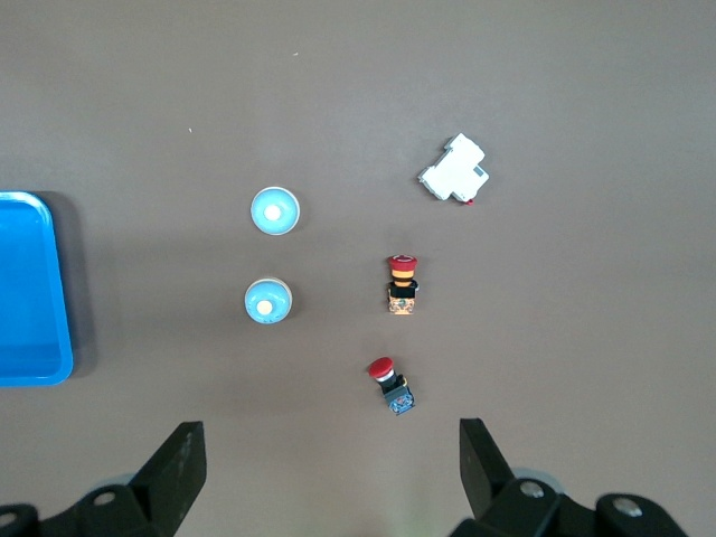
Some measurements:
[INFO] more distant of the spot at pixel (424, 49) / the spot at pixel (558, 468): The spot at pixel (558, 468).
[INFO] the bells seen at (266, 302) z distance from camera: 57.0 cm.
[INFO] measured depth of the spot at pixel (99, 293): 59.8 cm.
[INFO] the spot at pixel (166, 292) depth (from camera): 60.2 cm.
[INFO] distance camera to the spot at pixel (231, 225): 58.7 cm.
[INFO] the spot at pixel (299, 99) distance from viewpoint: 55.7 cm.
